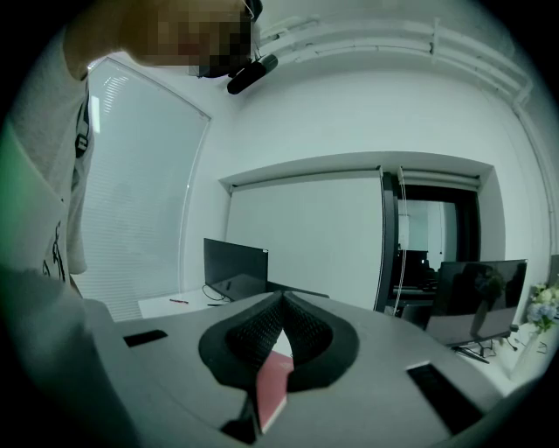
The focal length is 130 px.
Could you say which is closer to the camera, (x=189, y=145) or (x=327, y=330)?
(x=327, y=330)

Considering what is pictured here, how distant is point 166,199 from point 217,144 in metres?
0.754

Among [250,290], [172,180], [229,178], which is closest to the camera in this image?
[250,290]

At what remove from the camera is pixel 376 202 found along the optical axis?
0.716 metres

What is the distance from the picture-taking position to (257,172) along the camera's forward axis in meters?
1.045

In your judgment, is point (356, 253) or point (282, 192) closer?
point (356, 253)

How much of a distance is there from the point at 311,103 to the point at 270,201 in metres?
0.923

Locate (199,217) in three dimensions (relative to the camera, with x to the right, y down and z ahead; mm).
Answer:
(-744, -59, 1096)

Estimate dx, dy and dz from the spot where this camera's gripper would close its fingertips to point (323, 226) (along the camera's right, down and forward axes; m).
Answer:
(0.296, -0.037, 0.745)

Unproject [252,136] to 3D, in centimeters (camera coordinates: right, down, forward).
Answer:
(-26.0, -81.9, 109.2)

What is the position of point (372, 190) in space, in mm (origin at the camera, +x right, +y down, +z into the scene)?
(594, -216, 733)

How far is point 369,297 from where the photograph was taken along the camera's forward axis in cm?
65.5

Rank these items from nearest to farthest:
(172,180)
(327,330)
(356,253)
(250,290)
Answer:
(327,330) < (250,290) < (356,253) < (172,180)

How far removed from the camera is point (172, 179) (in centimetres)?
86.7

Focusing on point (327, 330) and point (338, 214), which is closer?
point (327, 330)

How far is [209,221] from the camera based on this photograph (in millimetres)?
1180

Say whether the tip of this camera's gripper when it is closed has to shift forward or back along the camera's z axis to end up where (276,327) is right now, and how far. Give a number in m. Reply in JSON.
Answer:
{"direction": "back", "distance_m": 0.025}

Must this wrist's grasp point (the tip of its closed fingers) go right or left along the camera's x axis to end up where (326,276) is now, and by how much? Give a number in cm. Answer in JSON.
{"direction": "right", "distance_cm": 30.6}

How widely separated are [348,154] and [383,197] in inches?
13.83

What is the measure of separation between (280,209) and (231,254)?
500 millimetres

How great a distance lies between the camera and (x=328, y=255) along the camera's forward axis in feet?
2.658

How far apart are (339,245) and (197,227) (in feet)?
3.849

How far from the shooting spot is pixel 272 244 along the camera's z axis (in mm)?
1015

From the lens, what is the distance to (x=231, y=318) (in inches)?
2.37

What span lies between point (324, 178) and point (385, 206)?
46.1cm

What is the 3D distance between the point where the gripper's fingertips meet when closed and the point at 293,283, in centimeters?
87.9

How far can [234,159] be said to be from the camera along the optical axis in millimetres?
1149
